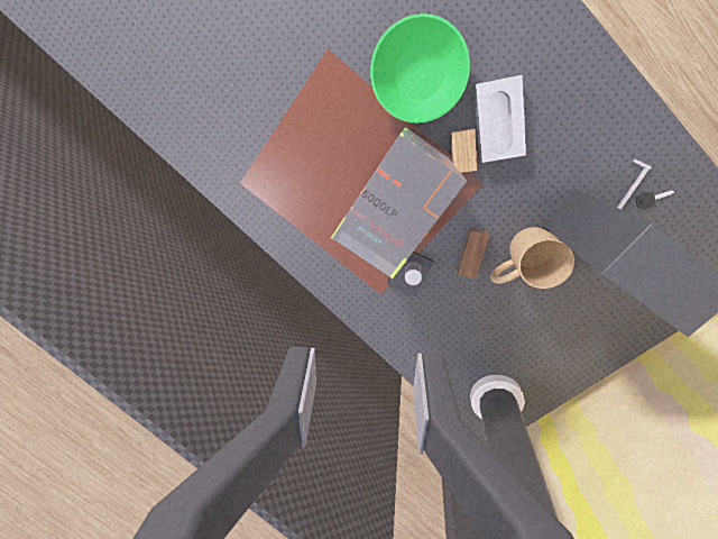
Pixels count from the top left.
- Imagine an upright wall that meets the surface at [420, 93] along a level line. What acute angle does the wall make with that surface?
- About 88 degrees.
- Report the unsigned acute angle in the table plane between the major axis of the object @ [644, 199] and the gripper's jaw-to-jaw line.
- About 24 degrees.
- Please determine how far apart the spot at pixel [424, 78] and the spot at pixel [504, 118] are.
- About 0.126 m.
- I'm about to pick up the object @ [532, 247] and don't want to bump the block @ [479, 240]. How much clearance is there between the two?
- About 0.020 m.
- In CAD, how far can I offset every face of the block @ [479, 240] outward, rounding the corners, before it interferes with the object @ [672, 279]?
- About 0.080 m.
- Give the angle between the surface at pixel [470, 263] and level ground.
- About 0 degrees.
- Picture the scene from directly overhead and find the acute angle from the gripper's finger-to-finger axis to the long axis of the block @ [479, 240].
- About 82 degrees.
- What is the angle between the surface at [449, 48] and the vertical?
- About 43 degrees.
